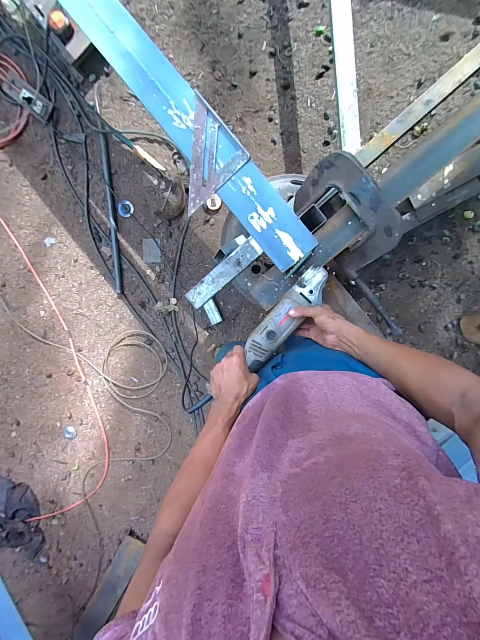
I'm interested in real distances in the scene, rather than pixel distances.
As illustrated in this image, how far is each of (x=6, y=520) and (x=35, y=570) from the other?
0.36 m

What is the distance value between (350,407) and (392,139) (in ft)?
2.80

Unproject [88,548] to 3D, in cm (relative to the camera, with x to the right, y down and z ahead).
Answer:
(-85.1, 128.6, 167.8)

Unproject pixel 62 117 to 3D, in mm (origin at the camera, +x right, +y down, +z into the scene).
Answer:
(-804, -913, 1348)

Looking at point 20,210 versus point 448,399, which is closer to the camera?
point 448,399

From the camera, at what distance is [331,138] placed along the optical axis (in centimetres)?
122.7

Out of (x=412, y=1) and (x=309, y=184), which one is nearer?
(x=309, y=184)

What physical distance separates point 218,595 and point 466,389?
332mm

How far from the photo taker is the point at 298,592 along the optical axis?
6.47 inches

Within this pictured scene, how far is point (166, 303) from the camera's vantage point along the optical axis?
1.41 m

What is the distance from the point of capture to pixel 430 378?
15.31 inches

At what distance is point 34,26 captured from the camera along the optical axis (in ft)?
4.19

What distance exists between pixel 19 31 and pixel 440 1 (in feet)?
5.81

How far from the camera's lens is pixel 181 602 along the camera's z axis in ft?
0.64

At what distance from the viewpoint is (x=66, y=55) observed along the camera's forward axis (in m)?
1.25

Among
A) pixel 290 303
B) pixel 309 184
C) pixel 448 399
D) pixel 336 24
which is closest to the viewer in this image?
pixel 448 399

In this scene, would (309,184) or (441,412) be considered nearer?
(441,412)

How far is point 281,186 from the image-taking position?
1.04 m

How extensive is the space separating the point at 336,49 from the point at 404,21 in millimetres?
502

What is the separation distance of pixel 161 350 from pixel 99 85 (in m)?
1.22

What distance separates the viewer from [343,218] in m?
0.69

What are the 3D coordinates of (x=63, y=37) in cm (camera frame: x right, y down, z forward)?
(-71.7, -115.1, 121.5)

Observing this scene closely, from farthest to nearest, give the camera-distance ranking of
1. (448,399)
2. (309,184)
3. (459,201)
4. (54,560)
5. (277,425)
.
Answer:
(54,560), (459,201), (309,184), (448,399), (277,425)
